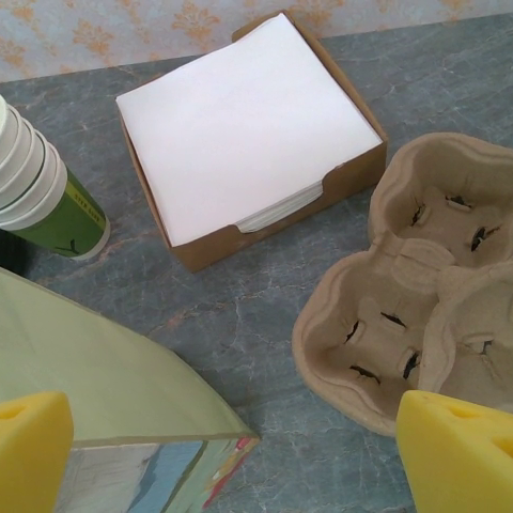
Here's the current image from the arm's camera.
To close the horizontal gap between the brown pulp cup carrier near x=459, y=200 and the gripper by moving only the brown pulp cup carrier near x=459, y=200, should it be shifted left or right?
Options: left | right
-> left
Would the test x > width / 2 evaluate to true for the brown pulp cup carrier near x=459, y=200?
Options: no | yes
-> yes
